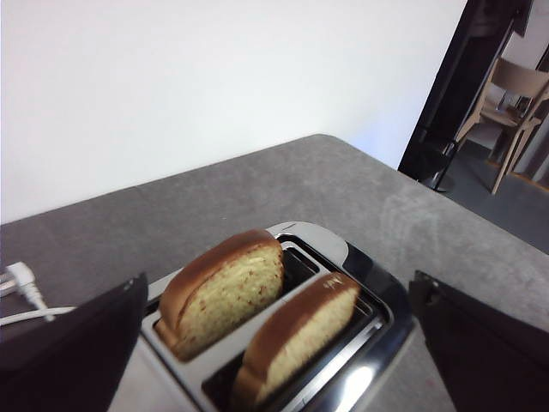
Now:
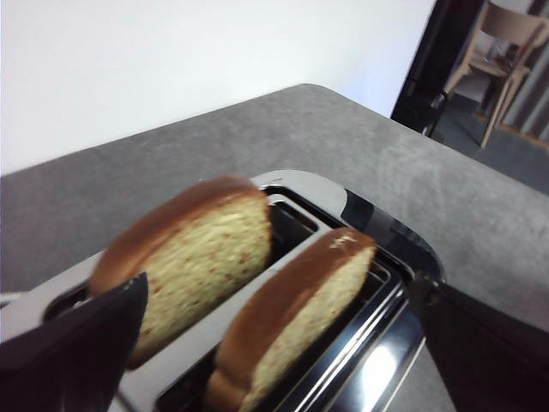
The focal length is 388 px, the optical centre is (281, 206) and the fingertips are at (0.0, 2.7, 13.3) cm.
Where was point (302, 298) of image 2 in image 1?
[303, 320]
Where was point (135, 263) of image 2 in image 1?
[193, 288]
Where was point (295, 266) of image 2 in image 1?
[299, 298]
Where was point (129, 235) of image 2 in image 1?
[189, 269]
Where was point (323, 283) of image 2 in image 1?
[318, 312]
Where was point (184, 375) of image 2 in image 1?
[219, 370]
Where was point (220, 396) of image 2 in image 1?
[244, 384]
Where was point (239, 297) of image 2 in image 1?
[258, 319]
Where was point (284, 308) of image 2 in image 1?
[290, 326]
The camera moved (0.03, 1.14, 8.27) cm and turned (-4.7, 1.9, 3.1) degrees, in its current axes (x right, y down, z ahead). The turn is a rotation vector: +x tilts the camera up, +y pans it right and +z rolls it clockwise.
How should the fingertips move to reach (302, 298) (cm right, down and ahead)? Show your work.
Match in image 1: (303, 320)
Lens distortion: small
Corrected for the turn = (303, 320) rotated by (4.7, -1.9, -3.1) degrees = (295, 285)
Parallax in y = 285 - 298 = -13 px
Pixels from centre = 285 - 206 = 79 px
Depth = (focal length × move down - pixels from centre × move ahead) / parallax = (388 × 1.14 - 79 × 8.27) / (-13) = (442.32 - 653.33) / (-13) = -211.01 / (-13) = 16.2 cm
Right of the camera = (x - centre x) × depth / focal length = (302 - 281) × 16.2 / 388 = 0.9 cm
Down from the camera = (y - centre y) × depth / focal length = (298 - 206) × 16.2 / 388 = 3.8 cm
From the fingertips = (right, down, depth) - fingertips = (0.9, 3.8, 16.2) - (0.0, 2.7, 13.3) = (0.9, 1.1, 2.9) cm
Is that point where the fingertips would close? no
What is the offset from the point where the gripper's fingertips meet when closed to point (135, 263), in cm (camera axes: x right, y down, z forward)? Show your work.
Match in image 1: (193, 288)
Lens distortion: small
Corrected for the turn = (193, 288) rotated by (4.7, -1.9, -3.1) degrees = (184, 261)
Parallax in x = 184 - 135 = 49 px
Pixels from centre = 184 - 281 = -97 px
Depth = (focal length × move right - pixels from centre × move ahead) / parallax = (388 × 0.03 - (-97) × 8.27) / 49 = (11.64 - (-802.19)) / 49 = 813.83 / 49 = 16.6 cm
Right of the camera = (x - centre x) × depth / focal length = (135 - 281) × 16.6 / 388 = -6.2 cm
Down from the camera = (y - centre y) × depth / focal length = (263 - 206) × 16.6 / 388 = 2.4 cm
From the fingertips = (right, down, depth) - fingertips = (-6.2, 2.4, 16.6) - (0.0, 2.7, 13.3) = (-6.2, -0.3, 3.3) cm
Is that point where the fingertips would close? no
